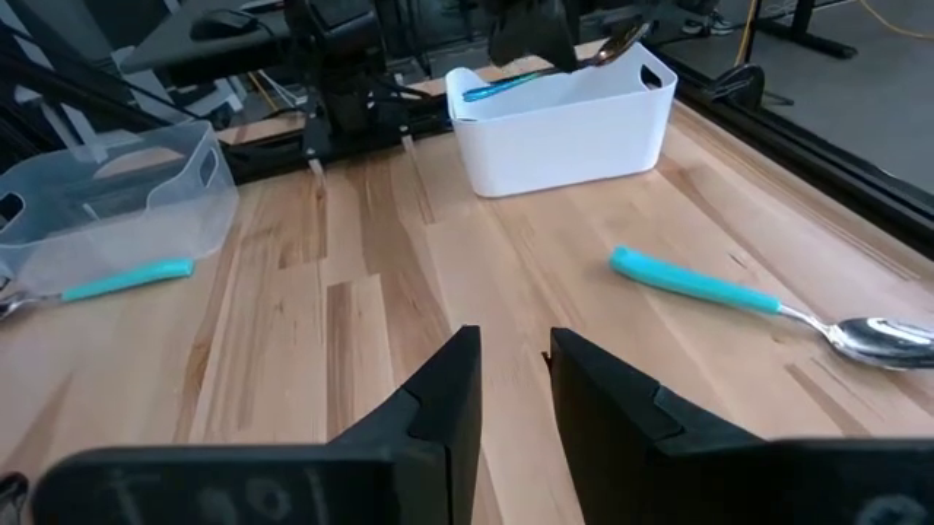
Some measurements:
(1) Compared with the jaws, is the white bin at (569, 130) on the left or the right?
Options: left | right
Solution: right
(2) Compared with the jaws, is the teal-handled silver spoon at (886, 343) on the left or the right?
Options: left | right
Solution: right
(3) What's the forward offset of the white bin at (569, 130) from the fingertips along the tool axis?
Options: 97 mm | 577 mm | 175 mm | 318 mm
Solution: 318 mm
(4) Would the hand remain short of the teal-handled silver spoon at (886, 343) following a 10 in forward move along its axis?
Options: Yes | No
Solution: No
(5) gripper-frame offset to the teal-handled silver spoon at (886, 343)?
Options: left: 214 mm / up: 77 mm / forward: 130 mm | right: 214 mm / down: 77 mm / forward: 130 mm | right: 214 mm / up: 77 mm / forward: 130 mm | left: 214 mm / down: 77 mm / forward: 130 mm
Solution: right: 214 mm / down: 77 mm / forward: 130 mm
